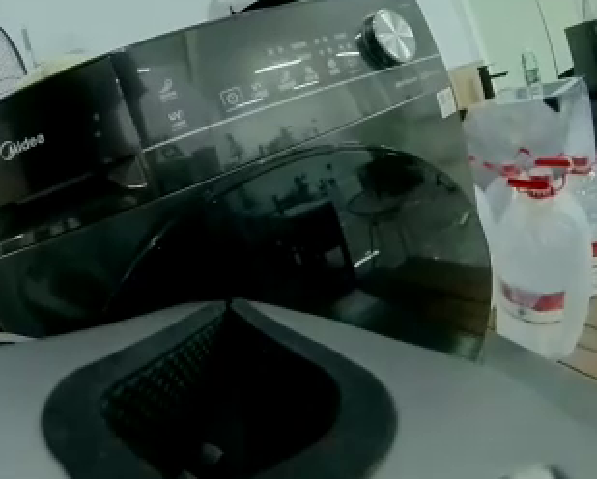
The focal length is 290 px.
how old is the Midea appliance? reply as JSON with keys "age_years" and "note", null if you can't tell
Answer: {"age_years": null, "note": "The age can't be determined from the photo."}
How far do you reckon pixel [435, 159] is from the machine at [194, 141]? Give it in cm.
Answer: 28.8 cm
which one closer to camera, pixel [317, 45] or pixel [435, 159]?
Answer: pixel [317, 45]
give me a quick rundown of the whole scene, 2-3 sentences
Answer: A dark front-loading Midea washing machine fills most of the view, tilted in the frame, with a silver dial on its control panel. To its right are clear plastic jugs with red caps. A grey and black gripper part takes up the bottom of the image.
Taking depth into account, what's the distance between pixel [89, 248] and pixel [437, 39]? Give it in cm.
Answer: 171.0 cm
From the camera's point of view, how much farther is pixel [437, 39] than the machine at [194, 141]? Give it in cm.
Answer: 103.3 cm
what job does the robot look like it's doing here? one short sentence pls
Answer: It seems to be working at or approaching a washing machine, possibly for a laundry task.
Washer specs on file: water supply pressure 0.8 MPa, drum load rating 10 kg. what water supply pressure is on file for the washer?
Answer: The water supply pressure on file is 0.8 MPa.
